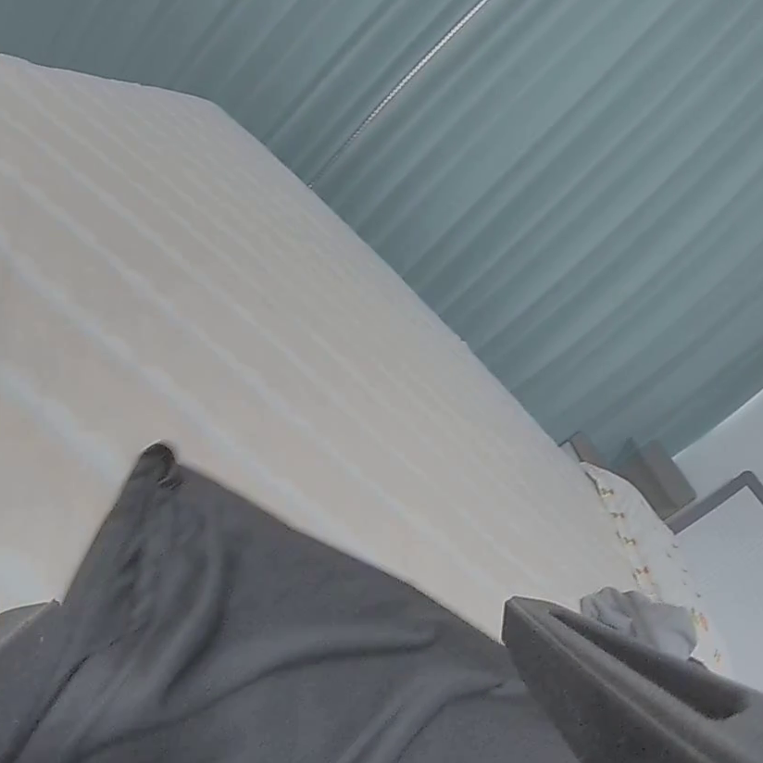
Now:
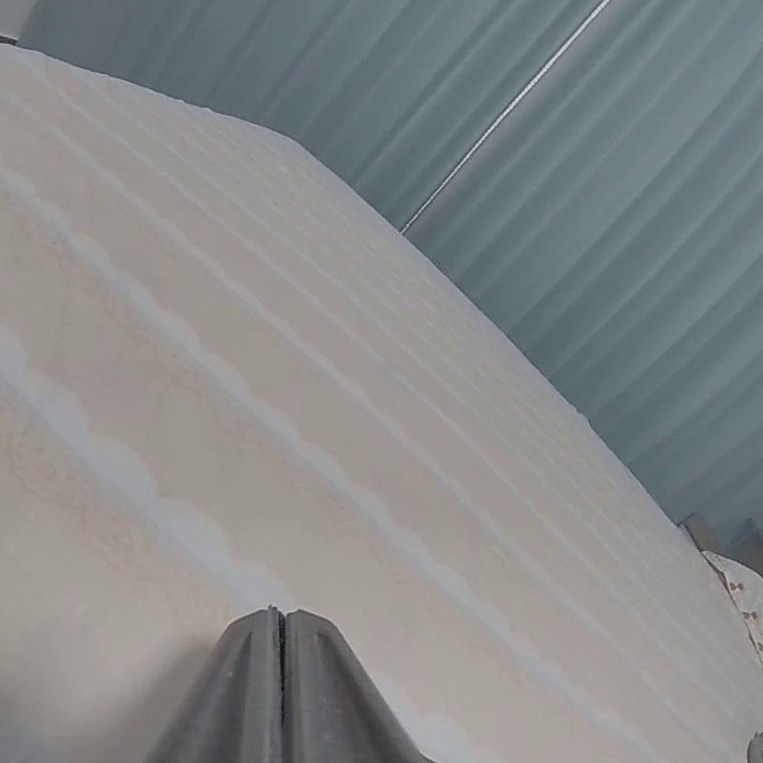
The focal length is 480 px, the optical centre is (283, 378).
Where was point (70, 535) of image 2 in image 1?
[104, 375]
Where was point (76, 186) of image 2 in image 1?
[63, 187]
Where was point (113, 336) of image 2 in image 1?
[105, 285]
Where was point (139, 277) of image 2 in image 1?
[112, 249]
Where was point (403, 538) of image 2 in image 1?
[270, 395]
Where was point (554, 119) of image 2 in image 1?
[453, 82]
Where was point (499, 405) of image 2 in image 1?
[370, 328]
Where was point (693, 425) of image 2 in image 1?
[575, 354]
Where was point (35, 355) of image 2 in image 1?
[71, 297]
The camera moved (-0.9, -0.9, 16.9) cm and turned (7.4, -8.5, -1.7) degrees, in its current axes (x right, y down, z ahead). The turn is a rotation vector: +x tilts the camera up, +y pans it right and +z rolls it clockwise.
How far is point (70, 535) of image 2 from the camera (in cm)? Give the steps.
Same point in image 1: (104, 375)
Lens distortion: too large to triangulate
Depth ≈ 11.6 cm
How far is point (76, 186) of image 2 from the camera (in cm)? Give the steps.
Same point in image 1: (63, 187)
Lens distortion: too large to triangulate
Depth ≈ 24.9 cm
